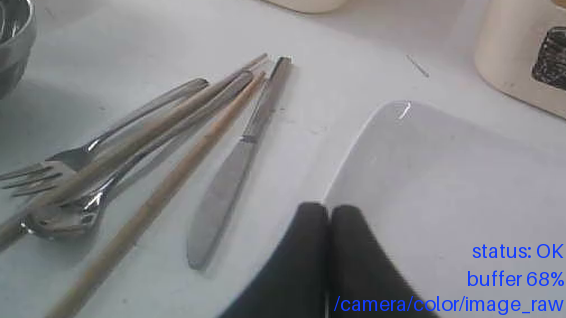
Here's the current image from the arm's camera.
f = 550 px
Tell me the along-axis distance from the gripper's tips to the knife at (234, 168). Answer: About 22.9 centimetres.
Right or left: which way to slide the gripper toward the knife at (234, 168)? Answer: Left.
